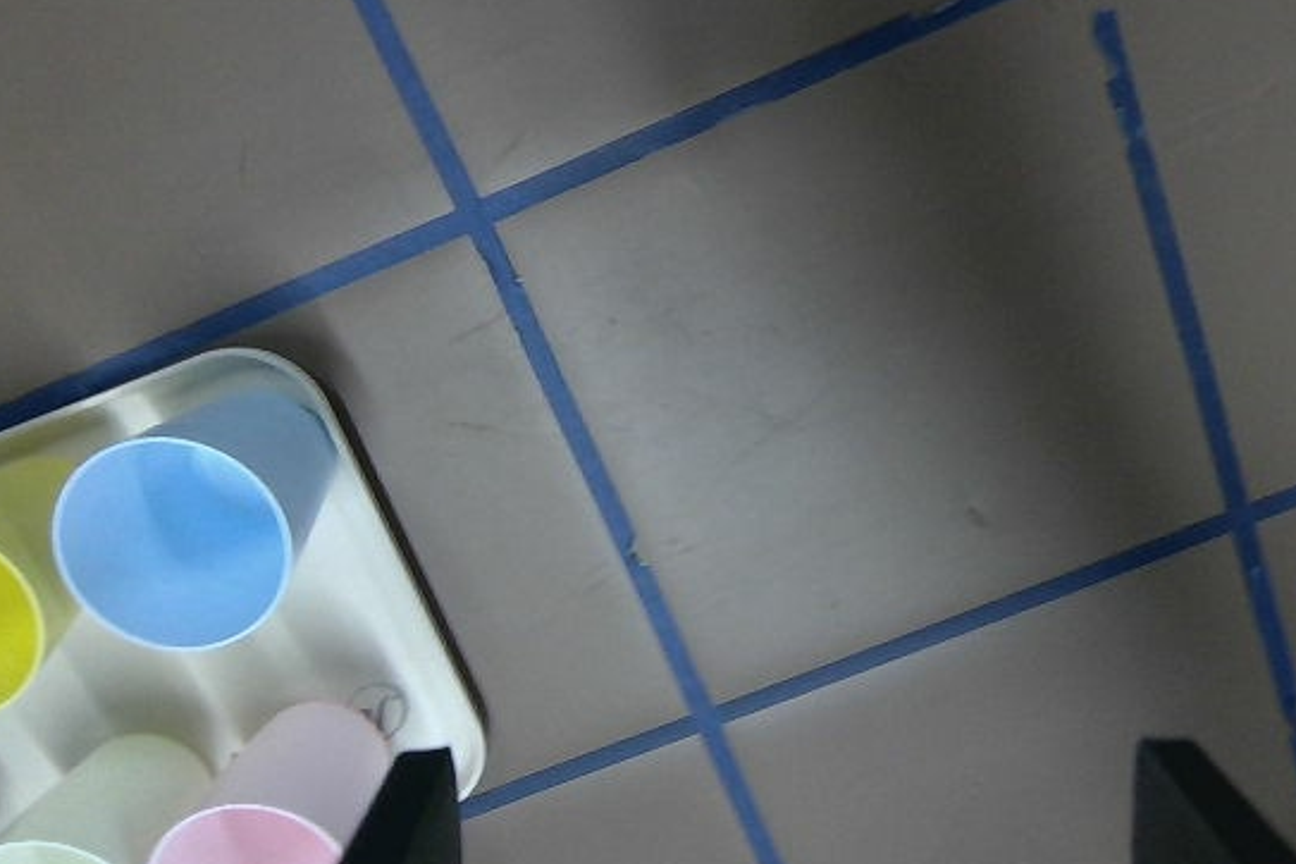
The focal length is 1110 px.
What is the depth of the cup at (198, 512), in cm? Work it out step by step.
Actual span: about 7.4 cm
Opposite edges: (161, 427), (251, 632)
Apparent span = sqrt((251 - 161)^2 + (632 - 427)^2) = 224 px
Depth = focal length * actual span / apparent span = 1110 * 7.4 / 224 = 36.7 cm
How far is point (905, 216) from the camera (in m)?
0.424
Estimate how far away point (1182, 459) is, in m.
0.456
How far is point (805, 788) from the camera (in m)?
0.498
